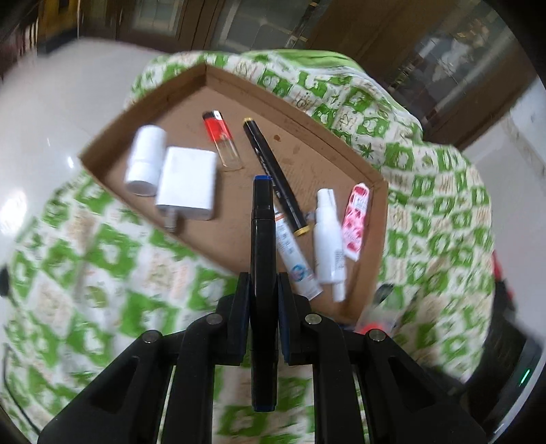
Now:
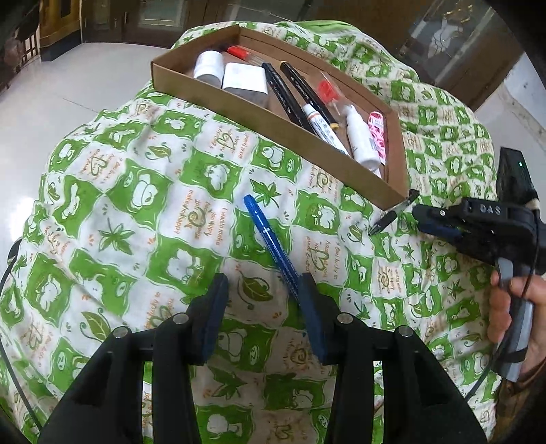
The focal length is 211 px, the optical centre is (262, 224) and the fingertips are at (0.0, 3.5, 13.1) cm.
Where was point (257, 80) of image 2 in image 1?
[201, 185]
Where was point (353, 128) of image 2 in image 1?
[321, 233]
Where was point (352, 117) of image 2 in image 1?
[323, 213]
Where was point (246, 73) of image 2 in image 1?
[189, 170]
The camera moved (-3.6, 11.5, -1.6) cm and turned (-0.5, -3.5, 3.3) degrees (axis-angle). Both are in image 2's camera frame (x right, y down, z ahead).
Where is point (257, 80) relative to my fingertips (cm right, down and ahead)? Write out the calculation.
In image 1: (201, 185)
Lens distortion: too large to triangulate
Depth: about 17.8 cm
Right of the camera: about -0.5 cm
Down from the camera: about -14.6 cm
Offset = (right, down, depth) - fingertips = (-0.5, -14.6, 17.8) - (0.0, 3.5, 13.1) = (-0.5, -18.1, 4.7) cm
Would closing now pinch that exact spot? no
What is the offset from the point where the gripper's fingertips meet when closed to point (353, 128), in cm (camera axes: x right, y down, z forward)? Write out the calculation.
In image 1: (321, 233)
Lens distortion: too large to triangulate
Depth: about 20.9 cm
Right of the camera: about 10.5 cm
Down from the camera: about -11.1 cm
Offset = (right, down, depth) - fingertips = (10.5, -11.1, 20.9) - (0.0, 3.5, 13.1) = (10.5, -14.6, 7.8) cm
Would closing now pinch that exact spot? no
